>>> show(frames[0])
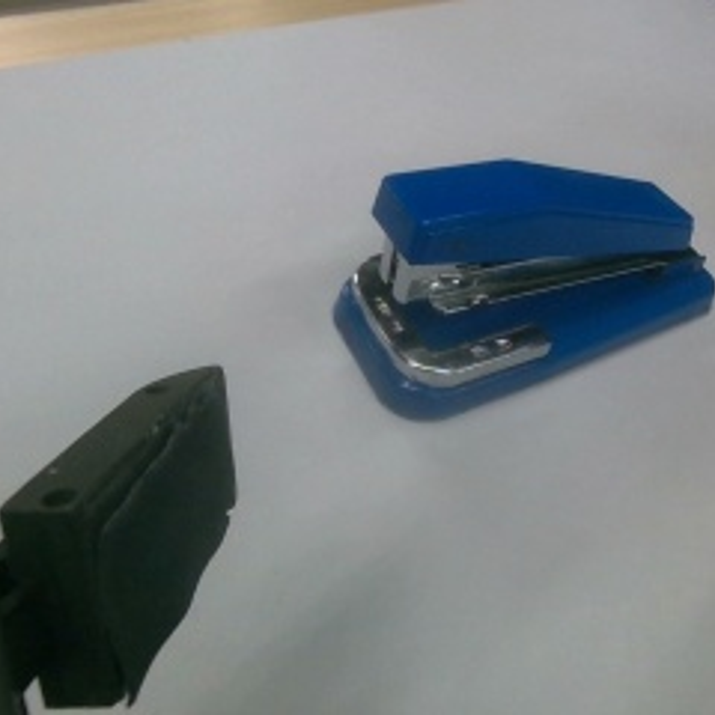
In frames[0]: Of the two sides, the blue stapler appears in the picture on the right.
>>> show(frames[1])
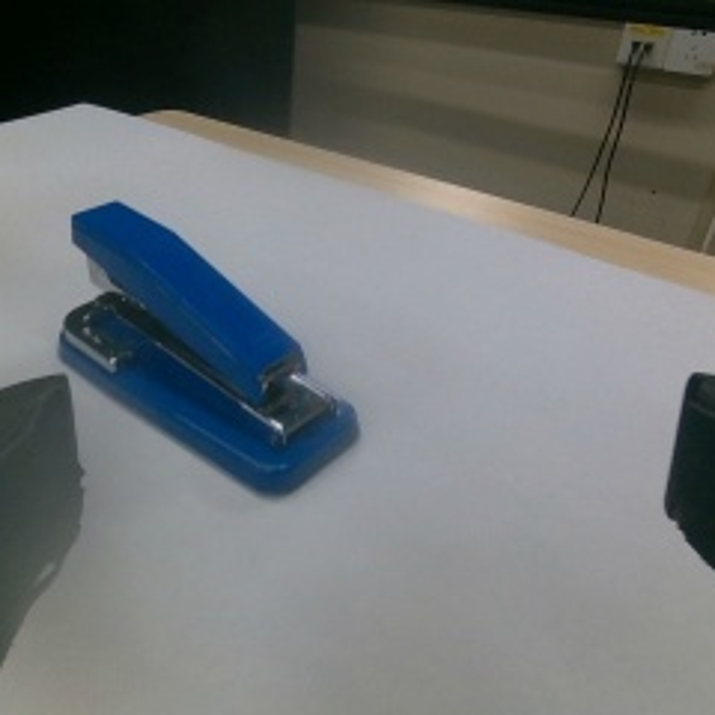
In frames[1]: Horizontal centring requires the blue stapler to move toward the right.
